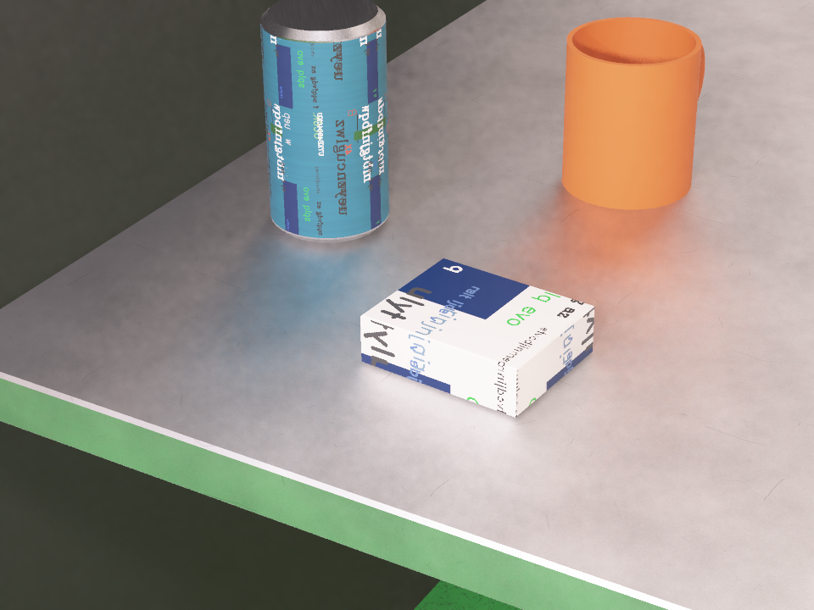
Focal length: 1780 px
Question: Is it more than 50 cm from the camera to the mug at <631, 112>? True or false?
Answer: true

Question: Length of the straight line joining the can at <326, 117> and the box at <477, 335>?
Answer: Going straight from the can at <326, 117> to the box at <477, 335> covers 16.7 cm.

Question: How far is the surface at <769, 8> from me, looking through this camera?
Answer: The distance from the camera to the surface at <769, 8> is 127.3 cm.

Question: Please tell me the depth of the box at <477, 335> as seen from the camera.
Answer: The distance between the camera and the box at <477, 335> comes out to 82.7 cm.

Question: Tell me how far into the scene the can at <326, 117> sits, measured from the camera.
Answer: The can at <326, 117> appears at a camera distance of 92.6 cm.

Question: depth from camera for the surface at <516, 396>
Answer: From the lens, the surface at <516, 396> is about 80.9 cm away.

